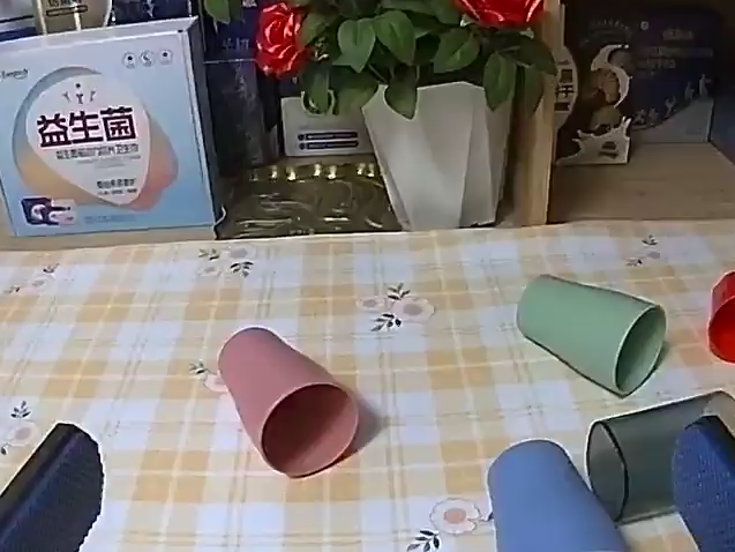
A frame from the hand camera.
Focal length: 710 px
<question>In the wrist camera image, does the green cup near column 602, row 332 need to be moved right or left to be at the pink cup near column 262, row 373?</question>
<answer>Left</answer>
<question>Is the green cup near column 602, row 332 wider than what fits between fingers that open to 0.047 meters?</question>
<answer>Yes</answer>
